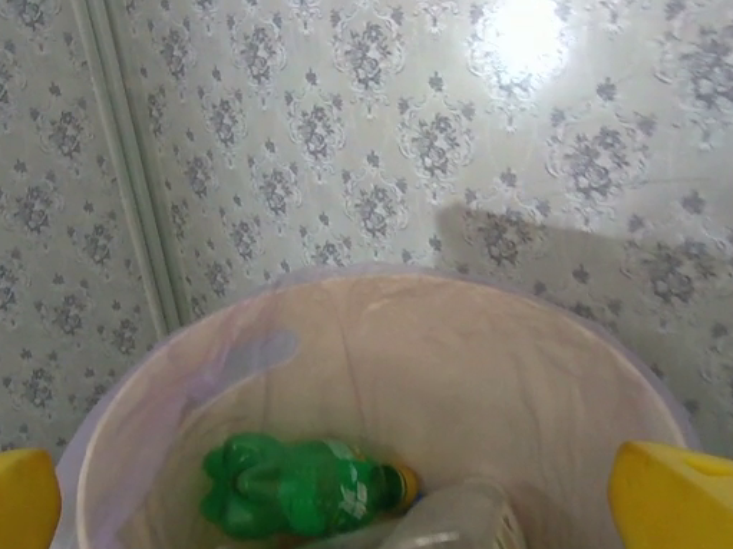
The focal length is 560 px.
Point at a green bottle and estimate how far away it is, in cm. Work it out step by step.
Position in the image: (316, 489)
Endpoints: (309, 442), (309, 536)
Apparent size = 536 - 442 = 94 px
Physical size ~ 5.7 cm
Depth = focal length * physical size / apparent size = 560 * 5.7 / 94 = 34.0 cm
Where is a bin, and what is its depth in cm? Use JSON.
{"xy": [459, 376], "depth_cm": 37.9}
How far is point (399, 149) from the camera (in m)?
0.449
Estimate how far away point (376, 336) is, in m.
0.386
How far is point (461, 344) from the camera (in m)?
0.369
